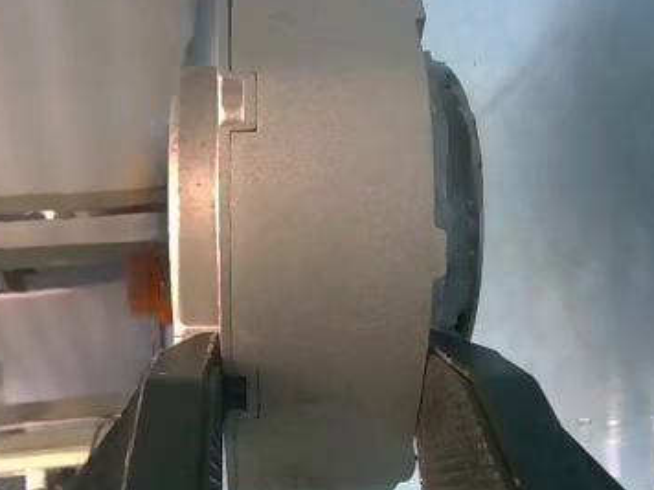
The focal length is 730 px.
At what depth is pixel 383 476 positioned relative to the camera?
3.91 inches

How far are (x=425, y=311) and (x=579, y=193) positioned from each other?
0.094 m

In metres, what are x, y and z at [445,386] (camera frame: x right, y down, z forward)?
(0.013, 0.016, 0.085)

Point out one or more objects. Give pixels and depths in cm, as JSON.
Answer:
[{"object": "lid", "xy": [197, 208], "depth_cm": 9.4}]

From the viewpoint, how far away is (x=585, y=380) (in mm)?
171

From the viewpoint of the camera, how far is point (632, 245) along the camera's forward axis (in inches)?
6.06

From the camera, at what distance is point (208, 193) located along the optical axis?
0.307 feet

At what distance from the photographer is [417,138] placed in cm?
8.9

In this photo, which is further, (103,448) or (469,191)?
(469,191)

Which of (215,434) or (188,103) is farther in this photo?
(188,103)

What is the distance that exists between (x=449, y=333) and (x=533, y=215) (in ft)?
0.322

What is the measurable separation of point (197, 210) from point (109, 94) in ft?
3.077

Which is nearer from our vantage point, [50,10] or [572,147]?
[572,147]

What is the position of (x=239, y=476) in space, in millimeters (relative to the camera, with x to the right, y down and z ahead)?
(-12, 31, 96)

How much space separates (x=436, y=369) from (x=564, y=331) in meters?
0.098

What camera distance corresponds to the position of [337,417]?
9.2 centimetres

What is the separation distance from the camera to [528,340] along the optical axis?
0.192 m

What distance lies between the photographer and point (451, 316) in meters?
0.103
